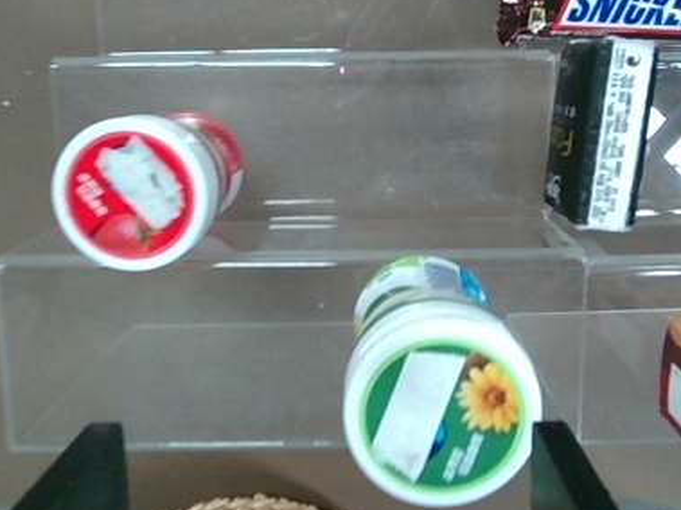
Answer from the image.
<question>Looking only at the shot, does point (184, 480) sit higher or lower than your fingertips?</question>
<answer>lower</answer>
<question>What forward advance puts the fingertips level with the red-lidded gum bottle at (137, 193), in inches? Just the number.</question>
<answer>4</answer>
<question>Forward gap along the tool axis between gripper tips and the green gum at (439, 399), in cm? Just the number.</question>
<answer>3</answer>
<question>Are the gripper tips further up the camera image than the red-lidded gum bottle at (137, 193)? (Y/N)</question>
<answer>N</answer>
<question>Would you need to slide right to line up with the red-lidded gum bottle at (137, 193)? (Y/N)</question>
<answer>N</answer>
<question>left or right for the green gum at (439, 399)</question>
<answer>right</answer>
